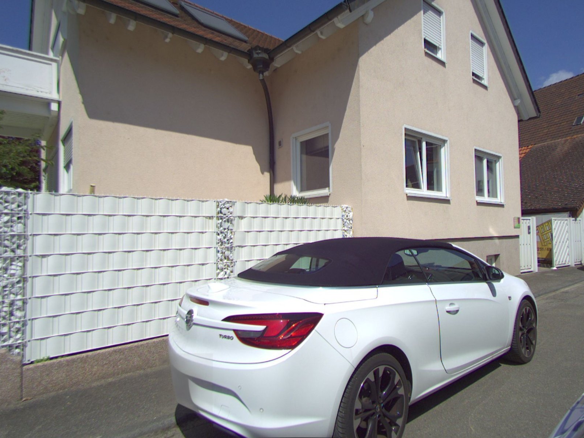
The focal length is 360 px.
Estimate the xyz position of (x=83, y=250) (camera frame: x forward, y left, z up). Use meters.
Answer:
(3.97, 2.25, -0.32)

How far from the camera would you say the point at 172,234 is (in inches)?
180

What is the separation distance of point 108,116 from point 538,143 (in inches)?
896

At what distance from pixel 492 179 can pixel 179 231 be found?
9630 millimetres

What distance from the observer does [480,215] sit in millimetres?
9384

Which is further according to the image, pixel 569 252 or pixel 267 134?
pixel 569 252

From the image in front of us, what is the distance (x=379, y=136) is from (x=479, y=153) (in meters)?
4.18

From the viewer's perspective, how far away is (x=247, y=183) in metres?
8.25

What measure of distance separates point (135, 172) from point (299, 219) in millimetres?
3261

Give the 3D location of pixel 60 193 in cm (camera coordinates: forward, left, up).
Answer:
(388, 243, 26)

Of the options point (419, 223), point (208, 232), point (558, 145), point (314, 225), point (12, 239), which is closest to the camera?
point (12, 239)

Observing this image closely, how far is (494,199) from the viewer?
10036 millimetres

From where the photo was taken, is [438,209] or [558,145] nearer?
[438,209]

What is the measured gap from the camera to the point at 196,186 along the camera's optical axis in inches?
295

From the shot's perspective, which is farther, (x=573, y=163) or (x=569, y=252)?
(x=573, y=163)

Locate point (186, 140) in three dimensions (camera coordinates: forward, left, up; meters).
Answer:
(7.39, 2.12, 1.53)

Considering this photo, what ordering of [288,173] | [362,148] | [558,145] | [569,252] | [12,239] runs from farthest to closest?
[558,145] → [569,252] → [288,173] → [362,148] → [12,239]

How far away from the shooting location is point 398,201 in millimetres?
7130

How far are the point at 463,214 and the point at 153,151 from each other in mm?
7192

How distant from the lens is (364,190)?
257 inches

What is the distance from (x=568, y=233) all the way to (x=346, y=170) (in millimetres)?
11187

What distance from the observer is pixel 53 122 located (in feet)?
28.0

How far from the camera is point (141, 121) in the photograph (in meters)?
6.87
